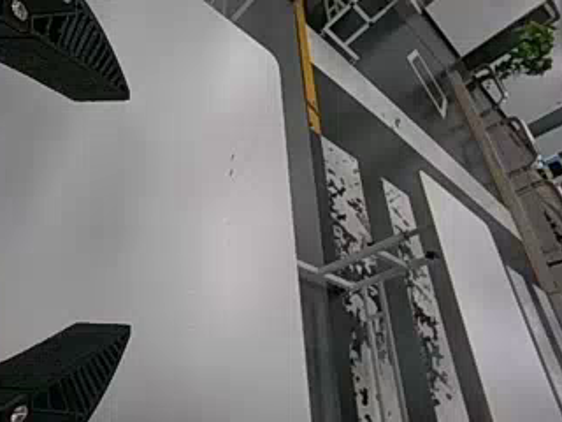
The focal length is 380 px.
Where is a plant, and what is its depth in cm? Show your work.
Location: (527, 60)
Opposite edges: (525, 25), (525, 72)
Apparent span = 72 − 25 = 47 px
Real span ≈ 86.0 cm
Depth = focal length × real span / apparent span = 380 × 86.0 / 47 = 695.3 cm
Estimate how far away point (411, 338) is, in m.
2.275
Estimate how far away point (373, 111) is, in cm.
358.0
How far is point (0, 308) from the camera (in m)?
0.335
